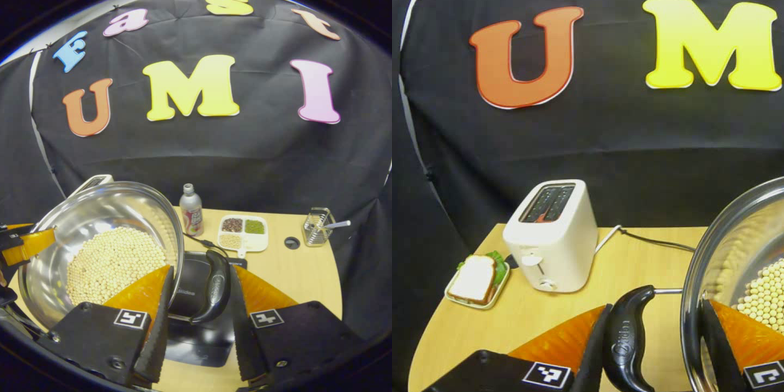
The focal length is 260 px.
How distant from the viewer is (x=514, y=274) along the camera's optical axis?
52.8 cm

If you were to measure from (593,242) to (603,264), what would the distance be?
5.6 cm

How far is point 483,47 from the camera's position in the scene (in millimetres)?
532

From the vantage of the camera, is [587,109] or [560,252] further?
[587,109]

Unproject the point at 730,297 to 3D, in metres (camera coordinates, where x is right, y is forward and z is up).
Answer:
(0.107, 0.164, -0.093)

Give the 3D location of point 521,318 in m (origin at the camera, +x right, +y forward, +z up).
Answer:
(-0.142, 0.421, -0.252)

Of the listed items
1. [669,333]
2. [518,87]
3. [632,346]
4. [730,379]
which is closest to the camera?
[730,379]

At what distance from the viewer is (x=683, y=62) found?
1.604ft

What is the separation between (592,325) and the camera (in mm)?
119

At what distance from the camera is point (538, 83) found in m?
0.57

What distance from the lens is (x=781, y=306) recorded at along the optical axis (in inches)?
5.56

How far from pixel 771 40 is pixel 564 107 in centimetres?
55.0

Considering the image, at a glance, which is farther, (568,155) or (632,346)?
(568,155)

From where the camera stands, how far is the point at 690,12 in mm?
415

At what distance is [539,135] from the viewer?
2.100 feet

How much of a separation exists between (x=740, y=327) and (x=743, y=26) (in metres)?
0.68

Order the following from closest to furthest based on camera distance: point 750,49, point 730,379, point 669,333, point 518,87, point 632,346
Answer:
point 730,379 < point 632,346 < point 669,333 < point 750,49 < point 518,87

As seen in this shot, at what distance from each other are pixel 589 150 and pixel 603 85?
0.616 ft

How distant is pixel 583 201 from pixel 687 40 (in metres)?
0.47

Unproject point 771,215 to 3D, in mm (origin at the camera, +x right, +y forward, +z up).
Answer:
(147, 169, -19)

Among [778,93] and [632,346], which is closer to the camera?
[632,346]

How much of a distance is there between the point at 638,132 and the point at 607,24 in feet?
1.04

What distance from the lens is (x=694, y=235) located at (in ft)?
1.73
